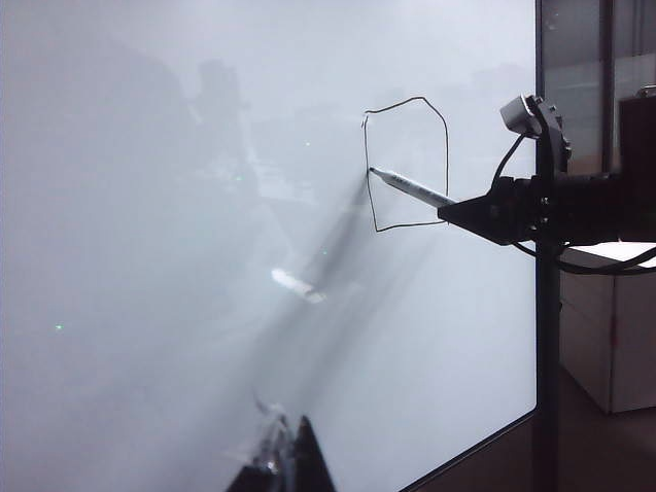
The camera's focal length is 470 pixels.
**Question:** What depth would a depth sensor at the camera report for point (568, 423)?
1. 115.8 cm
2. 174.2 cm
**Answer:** 2

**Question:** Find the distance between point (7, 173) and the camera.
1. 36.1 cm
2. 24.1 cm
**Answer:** 1

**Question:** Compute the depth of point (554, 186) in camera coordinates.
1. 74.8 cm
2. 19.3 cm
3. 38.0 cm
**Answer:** 3

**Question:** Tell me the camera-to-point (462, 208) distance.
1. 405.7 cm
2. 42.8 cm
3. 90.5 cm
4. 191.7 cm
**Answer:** 2

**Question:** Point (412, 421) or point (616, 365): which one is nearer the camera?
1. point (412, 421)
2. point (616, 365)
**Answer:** 1

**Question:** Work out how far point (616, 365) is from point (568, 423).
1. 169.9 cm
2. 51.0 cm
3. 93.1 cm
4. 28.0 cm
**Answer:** 4

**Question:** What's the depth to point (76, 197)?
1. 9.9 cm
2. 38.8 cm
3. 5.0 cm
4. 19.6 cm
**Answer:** 2

